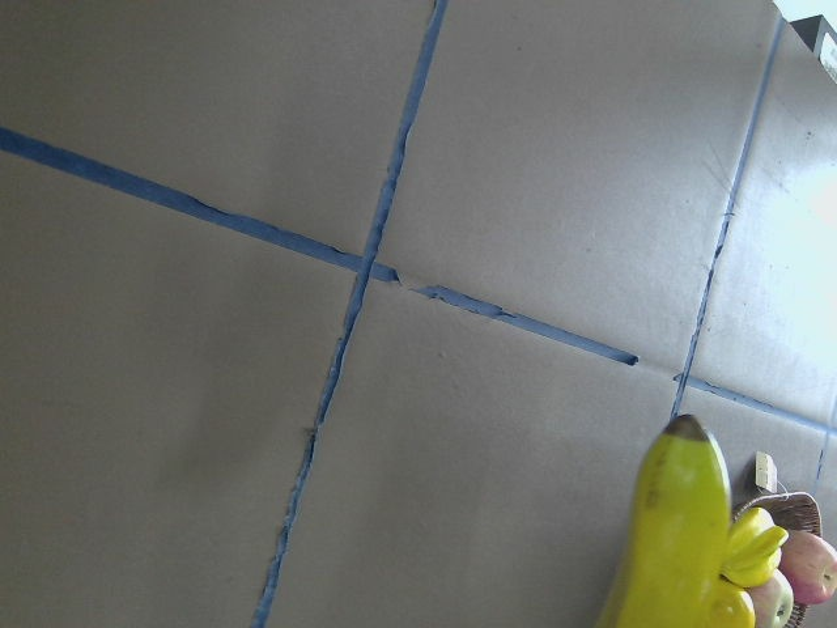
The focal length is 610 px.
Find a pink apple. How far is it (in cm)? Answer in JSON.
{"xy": [808, 559], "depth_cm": 70.9}
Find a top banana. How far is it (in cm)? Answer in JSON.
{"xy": [672, 559], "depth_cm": 29.3}
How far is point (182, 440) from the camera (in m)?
0.34
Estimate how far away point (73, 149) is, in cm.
28.9
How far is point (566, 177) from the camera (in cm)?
48.5
